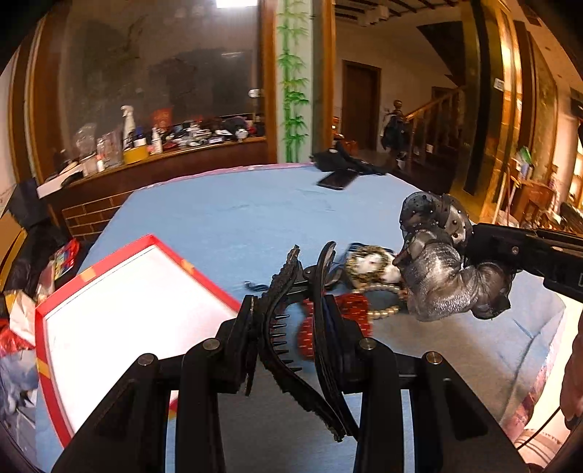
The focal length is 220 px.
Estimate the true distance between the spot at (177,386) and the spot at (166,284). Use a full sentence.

As the crow flies, the spot at (177,386) to the spot at (166,284) is 24.1 centimeters.

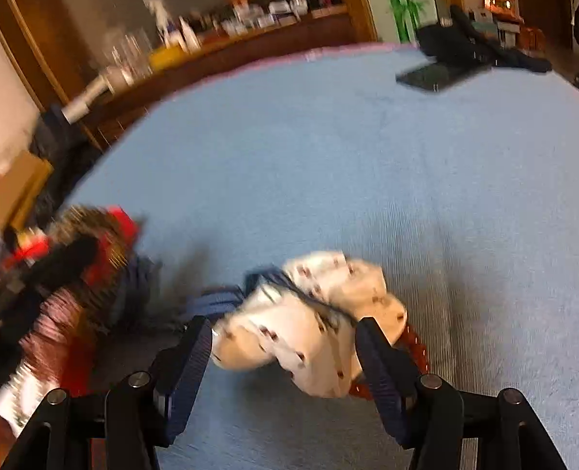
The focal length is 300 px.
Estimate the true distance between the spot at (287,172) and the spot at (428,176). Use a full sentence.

As the crow flies, the spot at (287,172) to the spot at (428,176) is 12.6 centimeters.

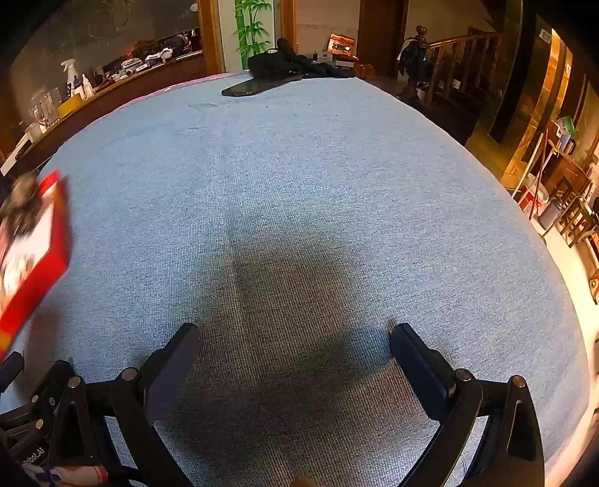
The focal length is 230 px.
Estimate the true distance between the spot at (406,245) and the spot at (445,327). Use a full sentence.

As the crow flies, the spot at (406,245) to the spot at (445,327) is 6.1 centimeters.

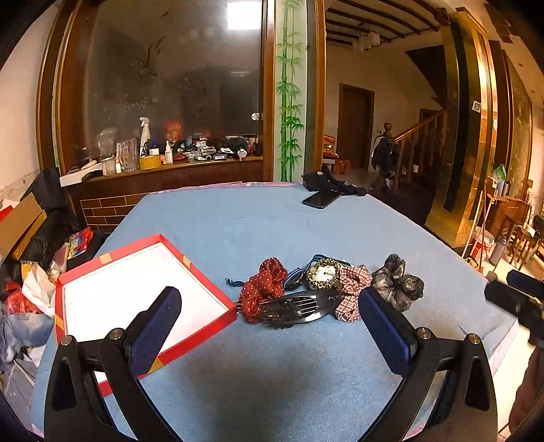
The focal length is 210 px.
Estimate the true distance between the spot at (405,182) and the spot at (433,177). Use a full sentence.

As the crow flies, the spot at (405,182) to the spot at (433,177) is 47.5 centimeters.

